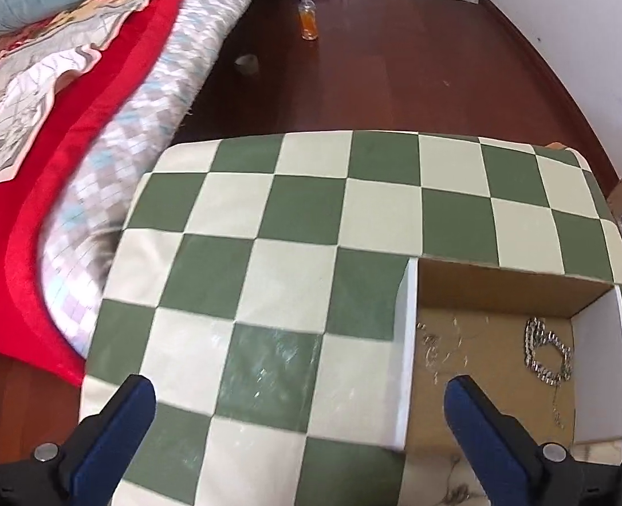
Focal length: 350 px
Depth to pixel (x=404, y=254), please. 12.1 inches
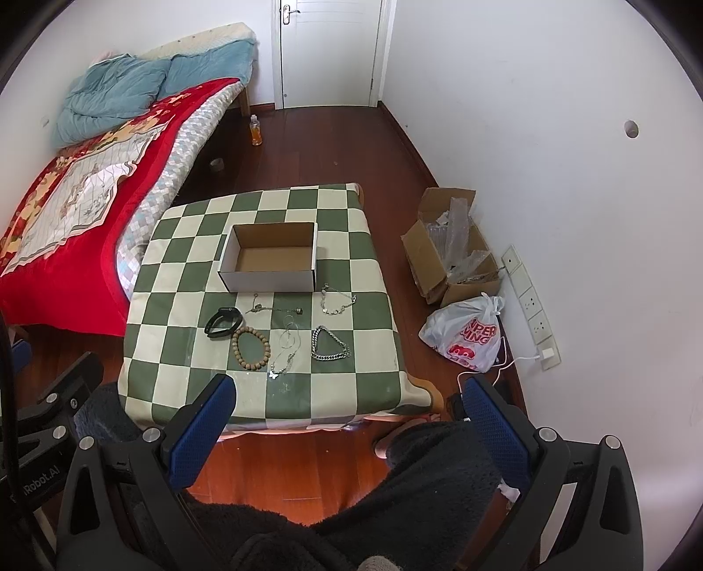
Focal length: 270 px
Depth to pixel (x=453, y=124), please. 41.7 inches
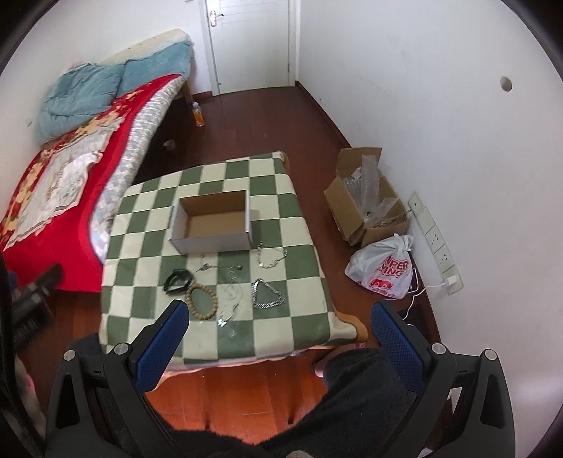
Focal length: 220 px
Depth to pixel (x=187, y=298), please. 17.2 inches
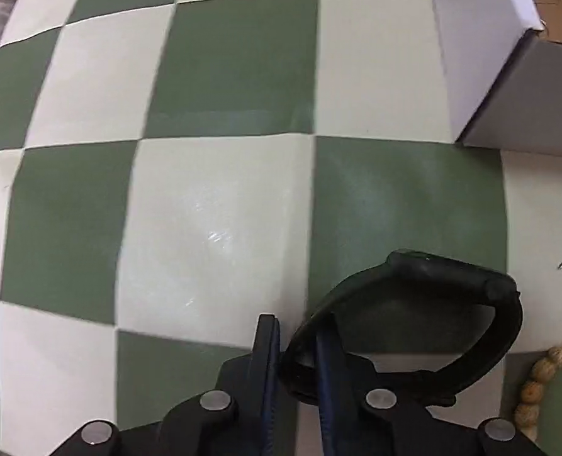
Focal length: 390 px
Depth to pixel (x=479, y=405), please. 4.7 inches
